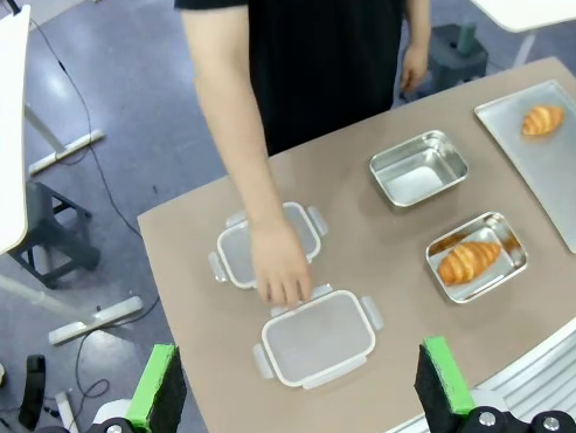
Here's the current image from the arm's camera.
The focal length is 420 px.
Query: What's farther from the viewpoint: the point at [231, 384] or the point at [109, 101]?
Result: the point at [109, 101]
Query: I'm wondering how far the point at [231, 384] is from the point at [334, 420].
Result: around 0.19 m
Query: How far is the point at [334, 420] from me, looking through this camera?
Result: around 0.67 m
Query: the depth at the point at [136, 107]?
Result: around 2.20 m
